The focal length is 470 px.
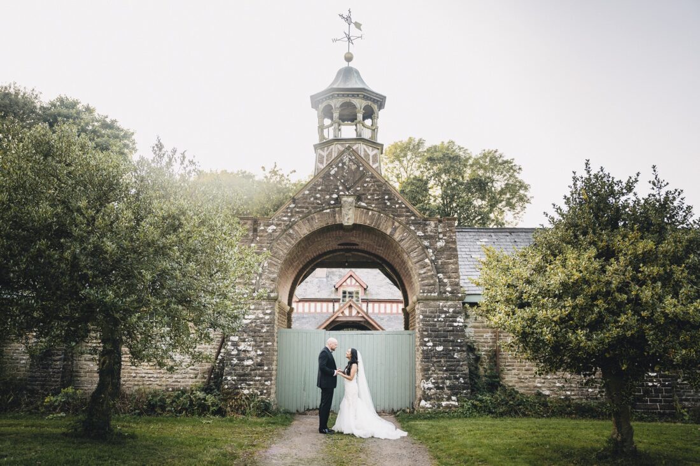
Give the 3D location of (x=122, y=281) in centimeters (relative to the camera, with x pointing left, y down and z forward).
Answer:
(339, 72, 702)

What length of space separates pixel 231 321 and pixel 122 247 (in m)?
2.90

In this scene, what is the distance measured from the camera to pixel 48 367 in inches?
508

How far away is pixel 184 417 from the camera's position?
11391 mm

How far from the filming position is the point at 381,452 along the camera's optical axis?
8422 mm

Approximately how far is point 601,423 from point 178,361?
10866 mm

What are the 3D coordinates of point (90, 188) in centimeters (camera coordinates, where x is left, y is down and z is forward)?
(410, -71, 746)

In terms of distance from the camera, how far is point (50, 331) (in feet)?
22.9

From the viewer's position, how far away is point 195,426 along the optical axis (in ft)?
33.3

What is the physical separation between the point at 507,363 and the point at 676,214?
274 inches

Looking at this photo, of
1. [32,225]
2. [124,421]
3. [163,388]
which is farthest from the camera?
[163,388]

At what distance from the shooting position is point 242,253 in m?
10.6

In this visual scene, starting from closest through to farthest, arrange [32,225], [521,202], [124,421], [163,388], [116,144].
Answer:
1. [32,225]
2. [124,421]
3. [163,388]
4. [116,144]
5. [521,202]

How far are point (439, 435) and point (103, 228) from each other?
24.2 feet

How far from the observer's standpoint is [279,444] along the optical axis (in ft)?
29.3

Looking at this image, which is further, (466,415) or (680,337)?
(466,415)

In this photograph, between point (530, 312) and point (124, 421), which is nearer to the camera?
point (530, 312)

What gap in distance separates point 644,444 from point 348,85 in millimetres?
14315

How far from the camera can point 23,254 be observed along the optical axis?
6562 millimetres

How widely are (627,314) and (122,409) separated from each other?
37.1 feet

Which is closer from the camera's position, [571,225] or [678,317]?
[678,317]

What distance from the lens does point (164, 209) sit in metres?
7.62

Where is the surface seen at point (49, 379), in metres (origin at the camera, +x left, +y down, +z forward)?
(8.14, 3.95, 12.77)
